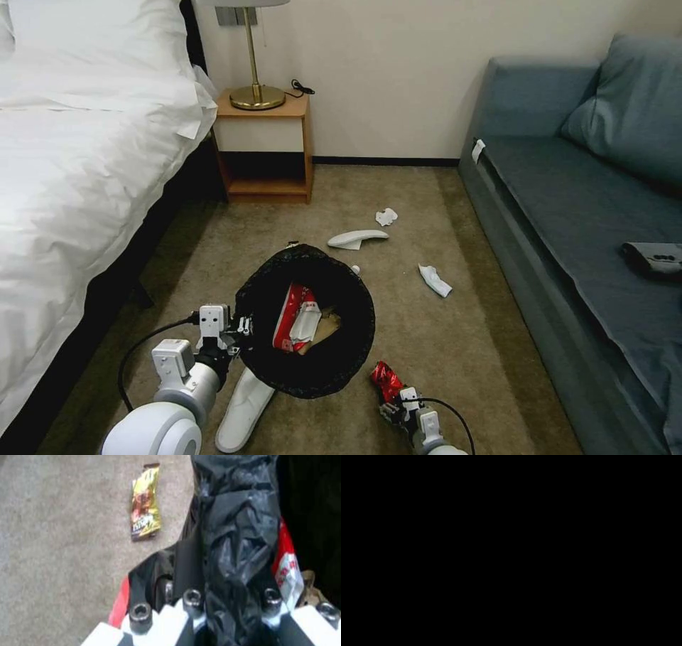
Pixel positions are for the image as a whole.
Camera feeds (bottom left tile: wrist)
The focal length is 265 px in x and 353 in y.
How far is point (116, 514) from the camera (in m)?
0.665
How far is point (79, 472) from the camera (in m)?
0.729
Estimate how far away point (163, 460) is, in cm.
82.7
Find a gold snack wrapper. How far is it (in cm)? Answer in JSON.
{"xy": [145, 503], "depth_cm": 68.2}
